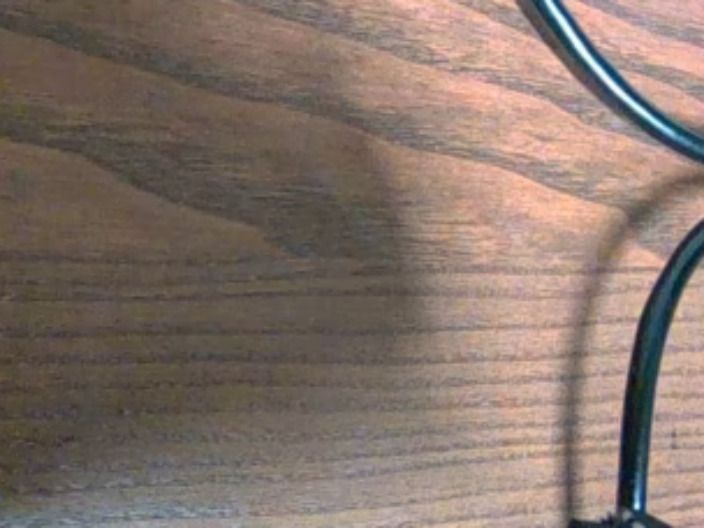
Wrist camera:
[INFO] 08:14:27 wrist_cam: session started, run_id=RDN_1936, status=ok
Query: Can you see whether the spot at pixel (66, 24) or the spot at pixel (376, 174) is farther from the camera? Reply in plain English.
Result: That would be the spot at pixel (376, 174).
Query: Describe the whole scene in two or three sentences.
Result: A brown surface with a visible wood grain fills most of the view, with a broad soft shadow over its left side. On the right are glossy dark lengths of what looks like cable, and a thinner shadow falls beside the lower one. A small part of something dark shows at the bottom edge, near the right.
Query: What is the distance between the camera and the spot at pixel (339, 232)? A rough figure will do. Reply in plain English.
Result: 126 millimeters.
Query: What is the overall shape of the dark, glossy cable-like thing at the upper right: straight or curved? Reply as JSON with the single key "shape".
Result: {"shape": "curved"}
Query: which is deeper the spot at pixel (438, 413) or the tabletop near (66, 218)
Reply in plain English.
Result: The spot at pixel (438, 413) is farther.
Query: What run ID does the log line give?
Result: RDN_1936
